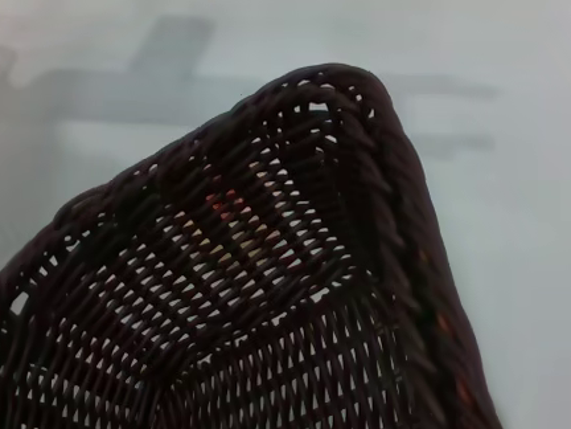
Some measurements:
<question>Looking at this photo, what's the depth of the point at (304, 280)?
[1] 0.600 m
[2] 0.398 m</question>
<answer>2</answer>
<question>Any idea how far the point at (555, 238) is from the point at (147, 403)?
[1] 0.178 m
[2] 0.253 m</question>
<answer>2</answer>
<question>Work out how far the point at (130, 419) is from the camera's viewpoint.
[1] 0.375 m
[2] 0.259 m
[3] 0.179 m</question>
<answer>1</answer>
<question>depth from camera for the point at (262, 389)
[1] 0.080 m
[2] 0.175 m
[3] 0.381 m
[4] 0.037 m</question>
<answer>3</answer>
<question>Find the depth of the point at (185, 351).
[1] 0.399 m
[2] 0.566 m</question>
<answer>1</answer>
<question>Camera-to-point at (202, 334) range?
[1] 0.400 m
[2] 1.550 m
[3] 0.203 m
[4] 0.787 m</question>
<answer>1</answer>
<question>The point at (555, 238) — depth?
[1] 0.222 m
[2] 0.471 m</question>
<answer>2</answer>
